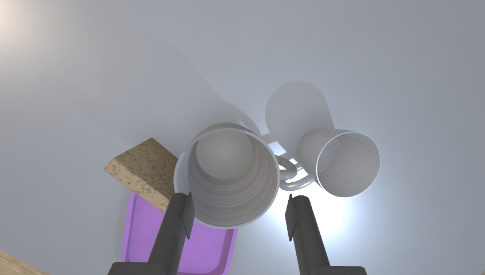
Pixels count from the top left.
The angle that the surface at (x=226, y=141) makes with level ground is 0 degrees.
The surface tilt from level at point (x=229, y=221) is 90 degrees.
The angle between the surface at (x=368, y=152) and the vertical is 3 degrees.
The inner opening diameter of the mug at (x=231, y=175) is 3.4 inches.
